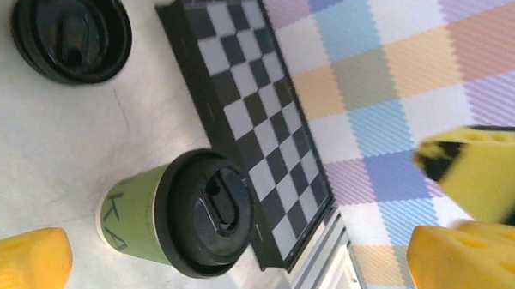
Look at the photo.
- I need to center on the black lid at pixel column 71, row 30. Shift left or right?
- Left!
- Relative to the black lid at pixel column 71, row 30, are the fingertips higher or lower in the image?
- The fingertips are lower in the image.
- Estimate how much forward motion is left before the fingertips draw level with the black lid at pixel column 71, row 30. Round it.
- 0.21 m along the approach axis.
